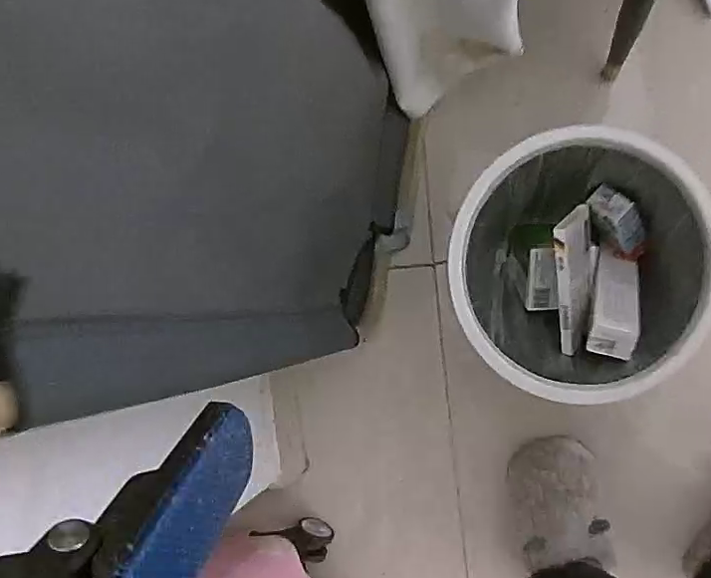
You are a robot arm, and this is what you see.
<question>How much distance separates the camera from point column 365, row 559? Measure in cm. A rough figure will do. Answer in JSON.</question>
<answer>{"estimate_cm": 83}</answer>
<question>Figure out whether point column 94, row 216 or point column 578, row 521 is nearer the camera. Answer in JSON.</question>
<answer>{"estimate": "point column 94, row 216"}</answer>
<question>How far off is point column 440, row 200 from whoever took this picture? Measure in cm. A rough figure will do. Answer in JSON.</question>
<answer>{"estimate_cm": 80}</answer>
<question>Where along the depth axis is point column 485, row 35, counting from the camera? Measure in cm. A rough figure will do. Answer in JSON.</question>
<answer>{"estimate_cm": 56}</answer>
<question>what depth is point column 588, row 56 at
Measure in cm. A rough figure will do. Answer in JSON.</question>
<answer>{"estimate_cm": 75}</answer>
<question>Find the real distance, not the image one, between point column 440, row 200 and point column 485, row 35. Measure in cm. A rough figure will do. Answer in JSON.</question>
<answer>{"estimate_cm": 28}</answer>
